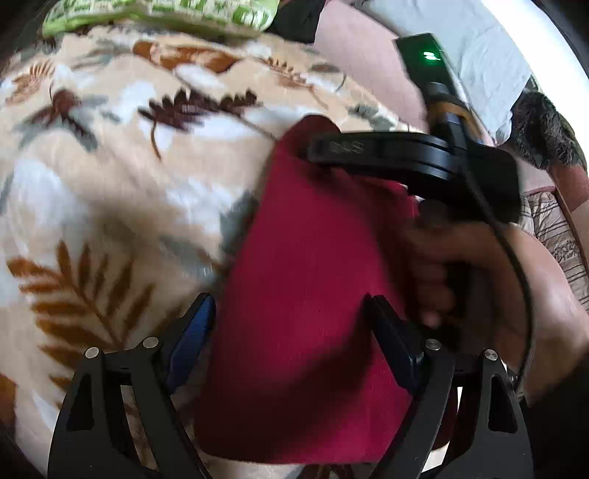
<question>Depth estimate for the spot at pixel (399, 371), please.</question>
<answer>Approximately 7.1 centimeters</answer>
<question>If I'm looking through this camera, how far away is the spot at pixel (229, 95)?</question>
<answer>Approximately 19.6 centimeters</answer>
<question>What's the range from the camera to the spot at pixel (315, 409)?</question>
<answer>Approximately 8.0 centimeters</answer>
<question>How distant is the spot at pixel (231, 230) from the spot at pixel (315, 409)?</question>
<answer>Approximately 11.5 centimeters</answer>
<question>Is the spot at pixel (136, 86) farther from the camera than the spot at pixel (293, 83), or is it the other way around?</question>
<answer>The spot at pixel (293, 83)</answer>
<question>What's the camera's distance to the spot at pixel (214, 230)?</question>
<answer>Approximately 13.6 centimeters</answer>
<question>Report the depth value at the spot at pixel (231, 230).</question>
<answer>Approximately 14.4 centimeters</answer>
